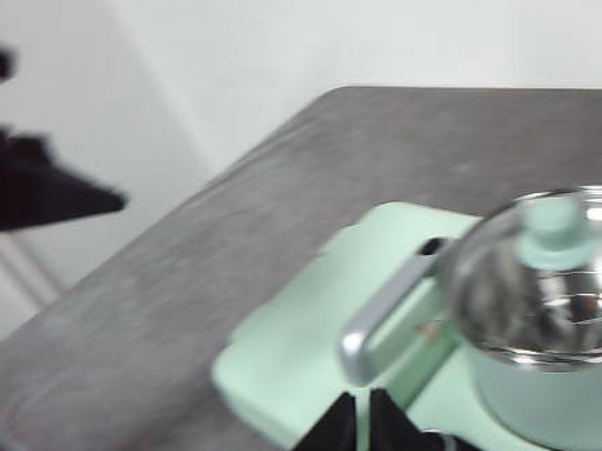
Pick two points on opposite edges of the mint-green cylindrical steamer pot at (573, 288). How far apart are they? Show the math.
Real span ≈ 17.3 cm
Edges: (560, 448), (586, 186)
Span in the image = √((586 - 560)² + (448 - 186)²) = 263 px
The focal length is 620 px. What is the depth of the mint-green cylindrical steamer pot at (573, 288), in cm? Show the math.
Distance from the camera = focal length · real span / span in the image = 620 · 17.3 / 263 = 40.8 cm
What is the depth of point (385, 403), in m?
0.116
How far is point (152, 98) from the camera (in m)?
1.585
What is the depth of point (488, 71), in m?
0.928
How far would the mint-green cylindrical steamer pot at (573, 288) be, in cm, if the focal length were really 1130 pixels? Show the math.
Distance from the camera = focal length · real span / span in the image = 1130 · 17.3 / 263 = 74.3 cm
